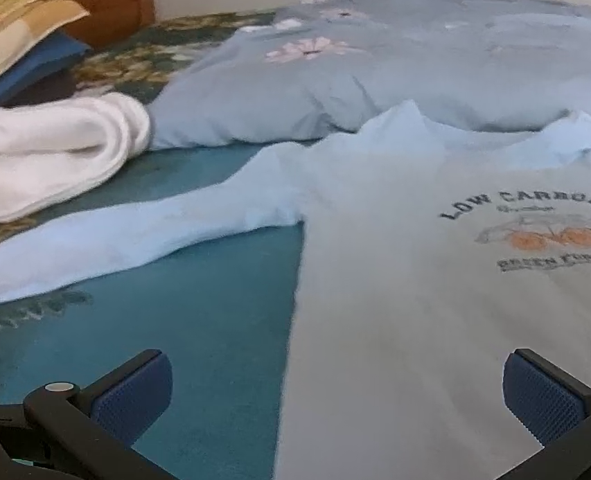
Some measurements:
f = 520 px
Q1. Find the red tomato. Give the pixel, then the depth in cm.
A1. I can't spot any red tomato.

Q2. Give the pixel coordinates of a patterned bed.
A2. [207, 429]

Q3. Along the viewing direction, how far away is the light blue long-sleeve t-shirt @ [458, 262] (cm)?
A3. 30cm

